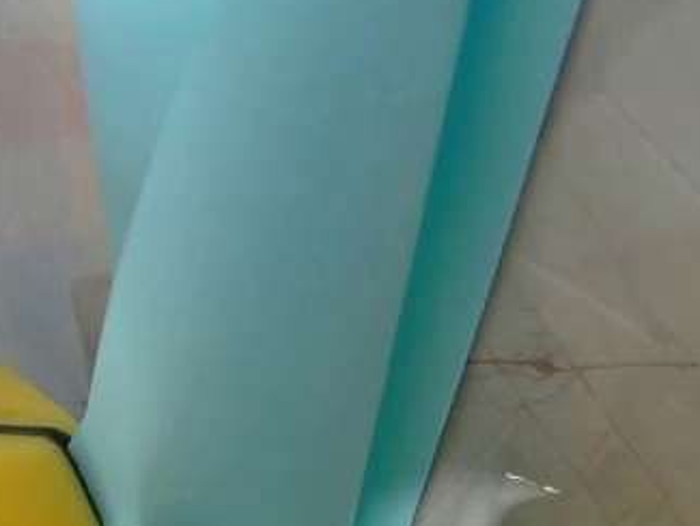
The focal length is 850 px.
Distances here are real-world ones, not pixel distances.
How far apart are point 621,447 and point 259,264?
0.04 meters

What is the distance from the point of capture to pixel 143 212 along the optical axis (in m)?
0.09

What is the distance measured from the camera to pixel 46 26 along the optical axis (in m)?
0.13

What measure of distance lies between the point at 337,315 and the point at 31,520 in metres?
0.04

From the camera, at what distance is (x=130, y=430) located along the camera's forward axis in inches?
3.61

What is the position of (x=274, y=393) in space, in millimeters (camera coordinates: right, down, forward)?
(-8, 14, 87)

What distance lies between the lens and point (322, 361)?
3.40 inches

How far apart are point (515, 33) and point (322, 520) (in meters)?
0.06

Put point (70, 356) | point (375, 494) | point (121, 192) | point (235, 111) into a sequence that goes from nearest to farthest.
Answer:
point (235, 111) → point (375, 494) → point (121, 192) → point (70, 356)

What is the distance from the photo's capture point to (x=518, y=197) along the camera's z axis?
3.17 inches

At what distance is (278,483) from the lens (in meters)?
0.09

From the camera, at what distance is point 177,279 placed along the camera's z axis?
0.282ft

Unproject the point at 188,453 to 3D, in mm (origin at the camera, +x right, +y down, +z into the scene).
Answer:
(-18, 21, 91)

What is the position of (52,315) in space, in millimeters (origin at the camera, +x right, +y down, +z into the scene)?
(-54, 10, 150)

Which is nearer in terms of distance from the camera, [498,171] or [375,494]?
[498,171]

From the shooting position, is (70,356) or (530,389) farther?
(70,356)

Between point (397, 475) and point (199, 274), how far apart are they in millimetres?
34

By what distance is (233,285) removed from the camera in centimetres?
8.4

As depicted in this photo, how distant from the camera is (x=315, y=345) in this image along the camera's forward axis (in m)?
0.09

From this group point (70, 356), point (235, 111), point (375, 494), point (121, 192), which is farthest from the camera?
point (70, 356)

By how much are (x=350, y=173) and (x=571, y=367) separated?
0.03 metres

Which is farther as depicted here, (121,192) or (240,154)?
(121,192)

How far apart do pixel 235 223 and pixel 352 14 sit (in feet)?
0.07
